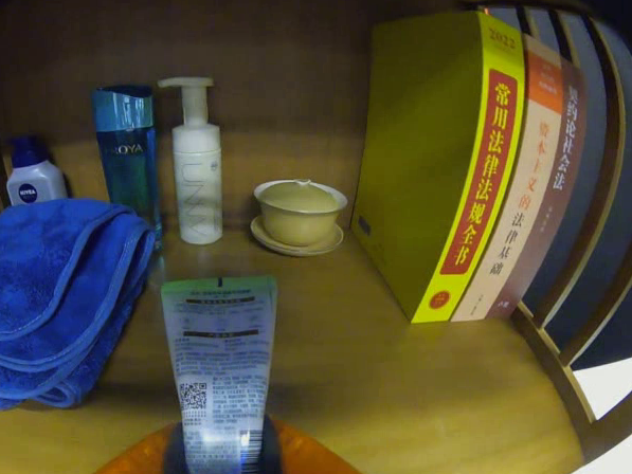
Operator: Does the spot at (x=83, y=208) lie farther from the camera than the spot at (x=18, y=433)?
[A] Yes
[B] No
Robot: [A] Yes
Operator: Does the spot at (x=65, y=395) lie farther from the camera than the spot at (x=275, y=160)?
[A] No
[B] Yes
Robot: [A] No
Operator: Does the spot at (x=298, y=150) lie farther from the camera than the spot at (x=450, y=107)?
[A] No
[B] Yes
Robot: [B] Yes
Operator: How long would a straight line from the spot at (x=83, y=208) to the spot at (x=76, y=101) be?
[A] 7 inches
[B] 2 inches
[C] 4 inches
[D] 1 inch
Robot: [A] 7 inches
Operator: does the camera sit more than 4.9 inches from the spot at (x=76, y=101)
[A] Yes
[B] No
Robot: [A] Yes
